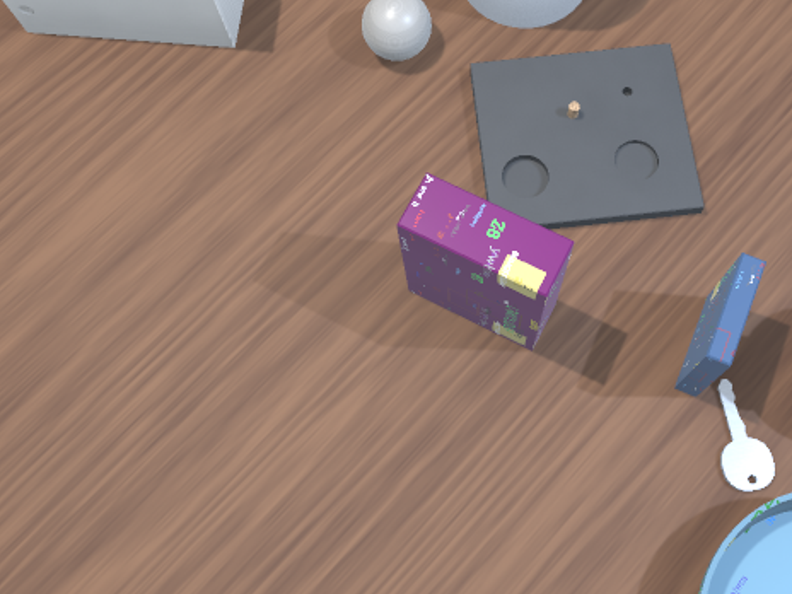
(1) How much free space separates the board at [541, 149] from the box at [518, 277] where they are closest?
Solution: 0.7 inches
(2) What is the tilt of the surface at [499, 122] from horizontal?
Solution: 0°
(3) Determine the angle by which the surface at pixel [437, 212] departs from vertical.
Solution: 90°
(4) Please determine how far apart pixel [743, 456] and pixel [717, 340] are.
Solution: 3.0 inches
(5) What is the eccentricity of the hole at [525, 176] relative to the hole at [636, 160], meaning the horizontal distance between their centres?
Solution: 2.2 inches
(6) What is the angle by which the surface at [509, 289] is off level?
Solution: 89°
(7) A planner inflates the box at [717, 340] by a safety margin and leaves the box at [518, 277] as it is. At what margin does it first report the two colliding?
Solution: 2.5 inches
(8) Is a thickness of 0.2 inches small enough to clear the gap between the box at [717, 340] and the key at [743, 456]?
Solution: Yes
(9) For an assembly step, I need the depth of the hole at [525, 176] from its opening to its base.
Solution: 0.2 inches
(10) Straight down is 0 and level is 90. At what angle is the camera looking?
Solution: 17°
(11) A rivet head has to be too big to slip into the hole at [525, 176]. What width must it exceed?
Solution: 0.9 inches
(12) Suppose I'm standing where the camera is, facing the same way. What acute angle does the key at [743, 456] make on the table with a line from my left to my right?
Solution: 81°
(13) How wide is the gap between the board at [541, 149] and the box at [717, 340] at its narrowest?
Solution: 1.7 inches
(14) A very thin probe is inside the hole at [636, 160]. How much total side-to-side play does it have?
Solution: 0.8 inches
